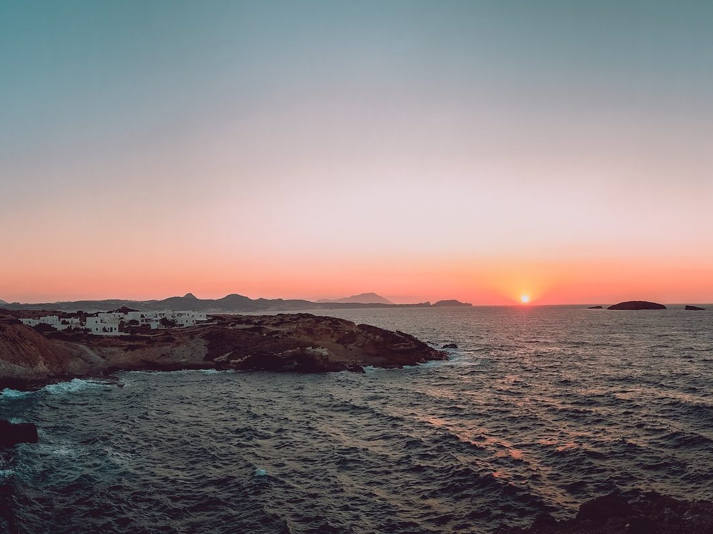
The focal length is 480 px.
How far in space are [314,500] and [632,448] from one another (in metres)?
22.1

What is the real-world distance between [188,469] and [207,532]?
9168 mm

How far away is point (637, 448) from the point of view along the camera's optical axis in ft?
109

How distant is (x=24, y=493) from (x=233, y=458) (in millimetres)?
12179

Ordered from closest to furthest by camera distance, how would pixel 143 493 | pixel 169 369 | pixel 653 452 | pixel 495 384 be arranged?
pixel 143 493
pixel 653 452
pixel 495 384
pixel 169 369

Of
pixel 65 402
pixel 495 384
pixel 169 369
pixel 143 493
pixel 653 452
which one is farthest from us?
pixel 169 369

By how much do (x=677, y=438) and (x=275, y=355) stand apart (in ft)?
189

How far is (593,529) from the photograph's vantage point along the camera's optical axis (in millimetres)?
20037

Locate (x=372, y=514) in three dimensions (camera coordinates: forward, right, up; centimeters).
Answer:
(2437, 79, -1269)

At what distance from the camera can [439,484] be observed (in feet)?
92.7

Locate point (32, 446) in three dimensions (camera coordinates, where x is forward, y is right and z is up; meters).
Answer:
(34.29, -23.75, -13.23)

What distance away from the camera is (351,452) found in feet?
113

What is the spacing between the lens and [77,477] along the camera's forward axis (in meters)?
28.7

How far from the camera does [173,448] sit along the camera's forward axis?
34.9 meters

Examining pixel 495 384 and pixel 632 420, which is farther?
pixel 495 384

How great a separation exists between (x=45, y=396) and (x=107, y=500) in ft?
114

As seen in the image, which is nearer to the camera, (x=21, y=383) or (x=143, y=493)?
(x=143, y=493)

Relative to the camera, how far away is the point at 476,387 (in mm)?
59234

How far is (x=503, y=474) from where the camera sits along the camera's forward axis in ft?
95.9

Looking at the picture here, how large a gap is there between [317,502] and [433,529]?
21.9 feet

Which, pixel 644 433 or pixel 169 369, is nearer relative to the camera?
pixel 644 433

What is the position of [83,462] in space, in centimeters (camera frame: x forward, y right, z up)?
(3132, -1820, -1312)

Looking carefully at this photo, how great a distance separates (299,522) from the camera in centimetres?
2375
